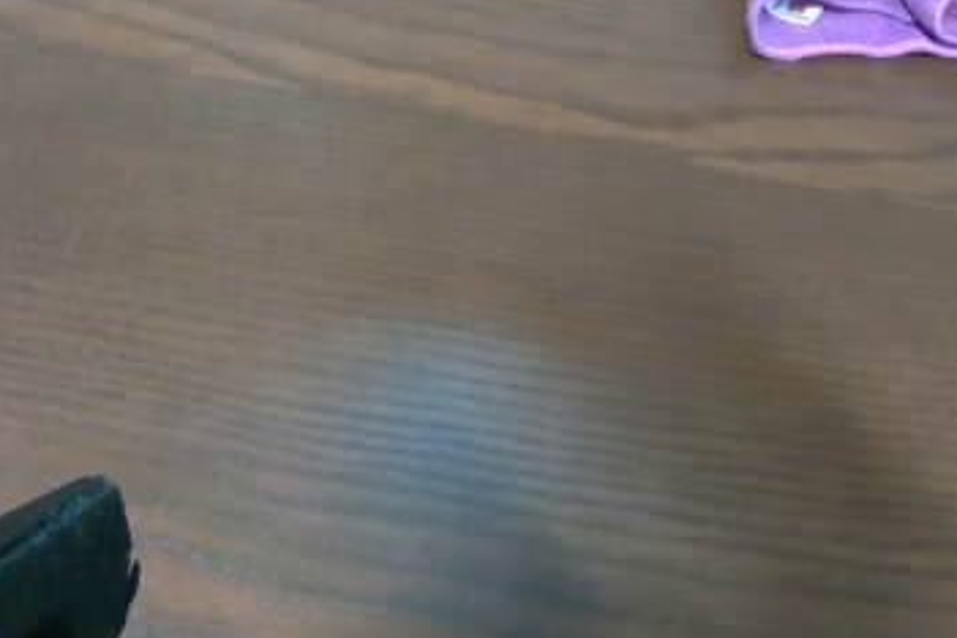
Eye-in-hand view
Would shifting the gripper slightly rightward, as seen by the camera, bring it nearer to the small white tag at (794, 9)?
Yes
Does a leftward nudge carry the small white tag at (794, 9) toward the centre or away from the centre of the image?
Toward the centre
